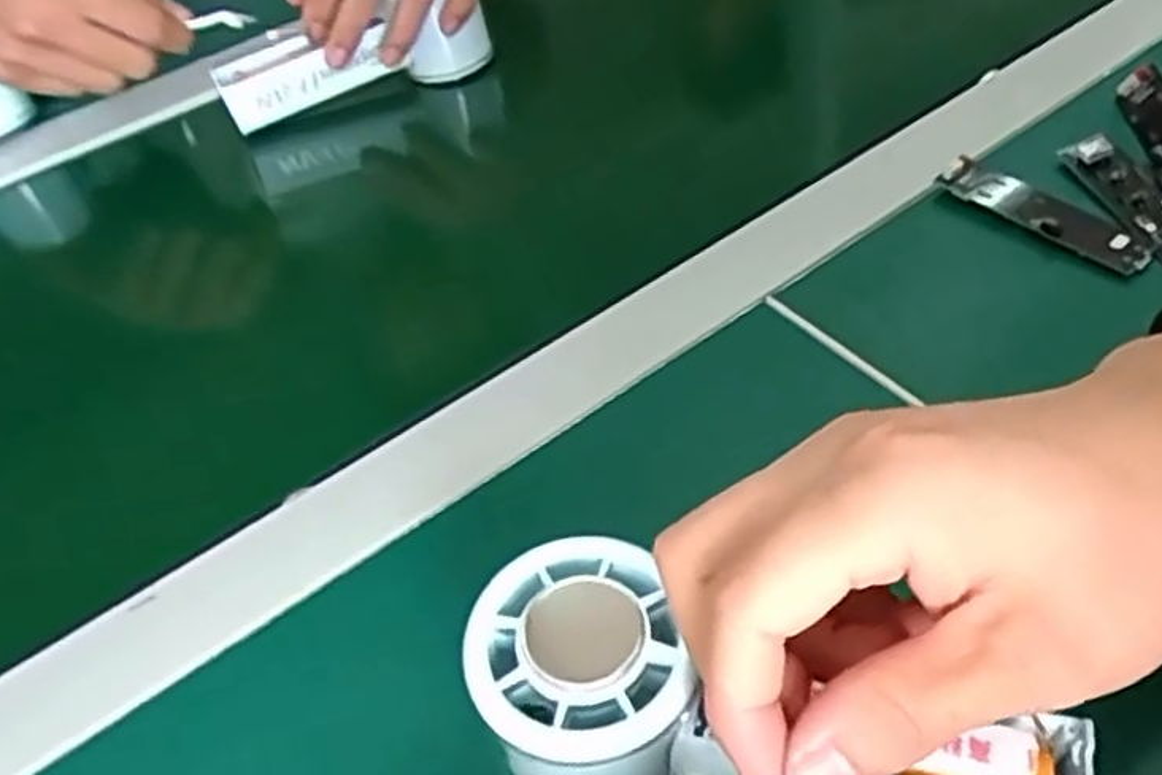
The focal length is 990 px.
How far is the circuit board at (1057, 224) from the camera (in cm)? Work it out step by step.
Edges: (949, 170), (1149, 264)
True size ≈ 9.4 cm
Size in the image = √((1149 - 949)² + (264 - 170)²) = 221 px
Depth = focal length · true size / size in the image = 990 · 9.4 / 221 = 42.1 cm
